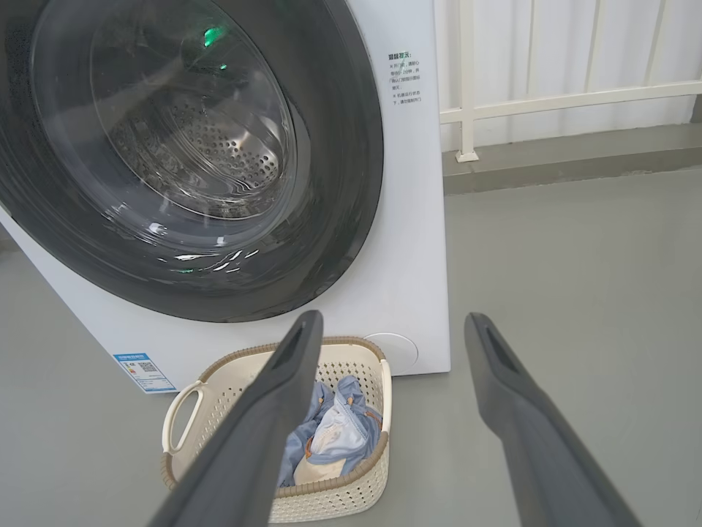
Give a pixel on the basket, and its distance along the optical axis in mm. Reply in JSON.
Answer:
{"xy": [221, 374], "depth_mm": 560}

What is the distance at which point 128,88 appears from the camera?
42.4 cm

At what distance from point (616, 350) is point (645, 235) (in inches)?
16.01

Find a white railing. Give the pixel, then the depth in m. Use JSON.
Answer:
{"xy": [646, 91], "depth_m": 1.026}

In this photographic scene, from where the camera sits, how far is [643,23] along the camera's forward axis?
95.0cm

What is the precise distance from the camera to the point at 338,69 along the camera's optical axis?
318 millimetres

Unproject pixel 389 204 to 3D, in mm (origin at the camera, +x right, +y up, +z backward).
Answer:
(46, 70, -426)

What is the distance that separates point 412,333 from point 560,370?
0.259 meters

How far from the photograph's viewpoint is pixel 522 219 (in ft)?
3.181

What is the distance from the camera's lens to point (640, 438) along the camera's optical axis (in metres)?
0.446

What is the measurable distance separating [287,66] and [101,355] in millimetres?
824

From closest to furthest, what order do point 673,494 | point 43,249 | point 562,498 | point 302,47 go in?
point 562,498 → point 302,47 → point 673,494 → point 43,249

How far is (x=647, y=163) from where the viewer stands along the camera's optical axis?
41.10 inches

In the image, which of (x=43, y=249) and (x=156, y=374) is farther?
(x=156, y=374)

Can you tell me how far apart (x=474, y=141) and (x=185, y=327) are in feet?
3.794

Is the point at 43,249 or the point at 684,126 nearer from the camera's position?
the point at 43,249

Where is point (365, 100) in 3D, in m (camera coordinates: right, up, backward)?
(0.013, 0.147, -0.325)

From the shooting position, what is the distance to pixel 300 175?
425 millimetres

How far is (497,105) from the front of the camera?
113.9 cm
